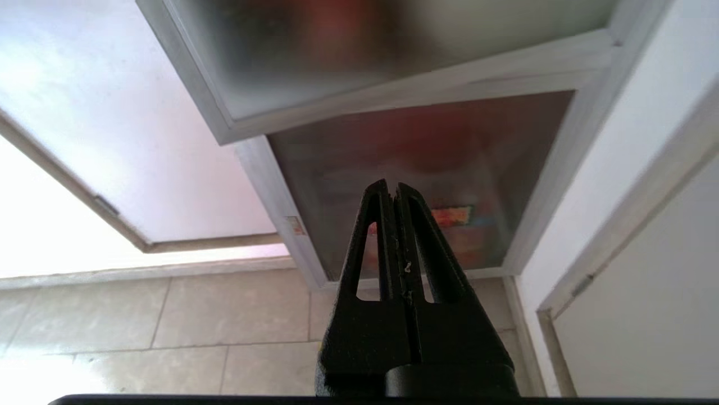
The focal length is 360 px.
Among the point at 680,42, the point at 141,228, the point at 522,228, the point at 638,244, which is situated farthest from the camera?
the point at 141,228

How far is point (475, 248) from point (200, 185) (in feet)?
2.757

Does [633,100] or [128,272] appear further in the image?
[128,272]

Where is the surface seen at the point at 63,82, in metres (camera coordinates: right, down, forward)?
(-0.674, -0.274, 0.828)

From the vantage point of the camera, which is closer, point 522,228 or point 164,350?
point 522,228

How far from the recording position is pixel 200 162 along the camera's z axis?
104.0 centimetres

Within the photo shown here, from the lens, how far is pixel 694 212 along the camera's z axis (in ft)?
1.788

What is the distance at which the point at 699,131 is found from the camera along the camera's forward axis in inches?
20.07

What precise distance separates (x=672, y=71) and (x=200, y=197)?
116.4cm

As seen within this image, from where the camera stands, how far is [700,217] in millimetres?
537

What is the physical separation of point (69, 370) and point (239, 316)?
0.628 meters

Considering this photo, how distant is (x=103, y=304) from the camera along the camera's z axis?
147.1 cm

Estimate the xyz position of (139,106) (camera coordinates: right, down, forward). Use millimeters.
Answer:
(-538, -234, 883)

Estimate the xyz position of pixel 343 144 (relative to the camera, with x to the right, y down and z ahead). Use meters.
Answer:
(-0.036, -0.114, 0.706)

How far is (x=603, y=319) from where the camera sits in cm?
80.9

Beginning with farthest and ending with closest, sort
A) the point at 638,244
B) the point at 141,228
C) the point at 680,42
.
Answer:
1. the point at 141,228
2. the point at 638,244
3. the point at 680,42

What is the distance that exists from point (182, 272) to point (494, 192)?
124.4 cm

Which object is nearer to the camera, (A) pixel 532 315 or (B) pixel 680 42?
(B) pixel 680 42

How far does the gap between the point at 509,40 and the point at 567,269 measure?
0.602 meters

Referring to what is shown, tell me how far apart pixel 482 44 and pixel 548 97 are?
0.201 m

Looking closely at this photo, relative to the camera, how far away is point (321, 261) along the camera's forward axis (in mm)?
1078

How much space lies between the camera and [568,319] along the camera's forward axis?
97.0 centimetres

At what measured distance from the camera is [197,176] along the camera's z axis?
1.089 metres
